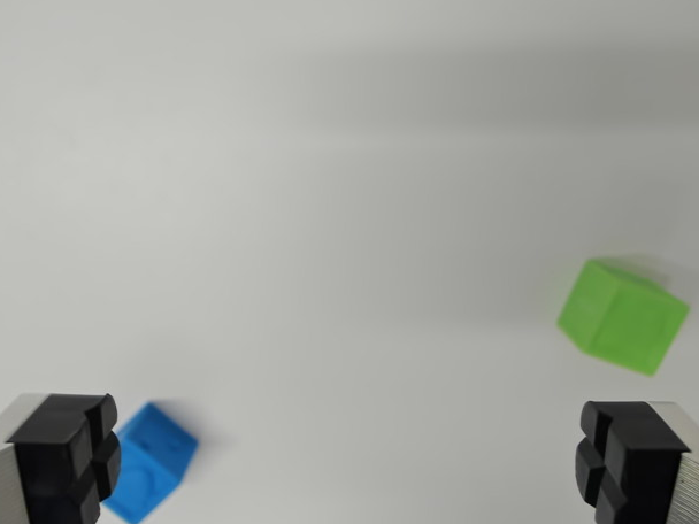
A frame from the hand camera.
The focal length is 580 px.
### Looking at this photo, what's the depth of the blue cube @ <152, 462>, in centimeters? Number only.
41.8

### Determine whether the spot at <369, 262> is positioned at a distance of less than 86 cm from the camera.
Yes

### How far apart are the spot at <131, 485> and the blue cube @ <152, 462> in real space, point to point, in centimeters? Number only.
2.5

